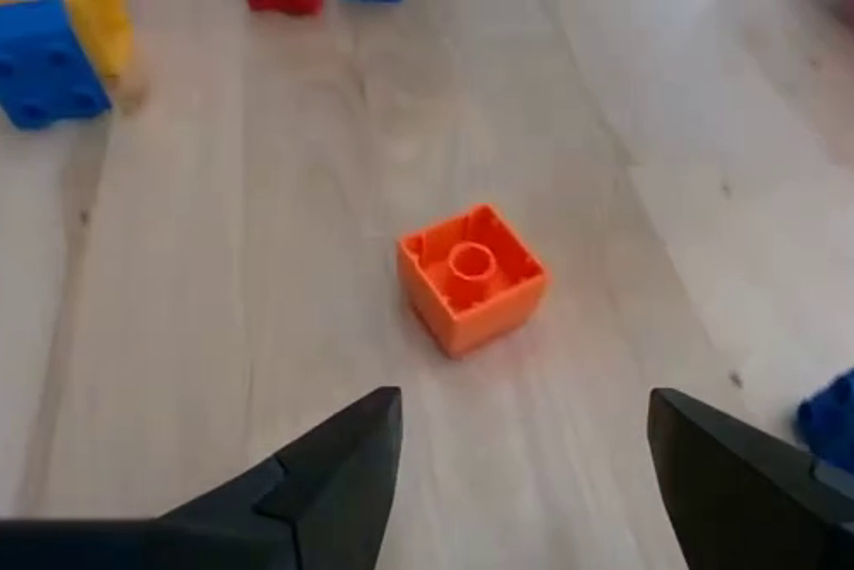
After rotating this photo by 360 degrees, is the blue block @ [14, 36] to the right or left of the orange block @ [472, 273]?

left

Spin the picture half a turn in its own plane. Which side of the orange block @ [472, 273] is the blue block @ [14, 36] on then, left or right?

right

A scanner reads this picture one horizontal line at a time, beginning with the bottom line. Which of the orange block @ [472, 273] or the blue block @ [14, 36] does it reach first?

the orange block

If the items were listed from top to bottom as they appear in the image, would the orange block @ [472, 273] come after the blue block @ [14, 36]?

yes

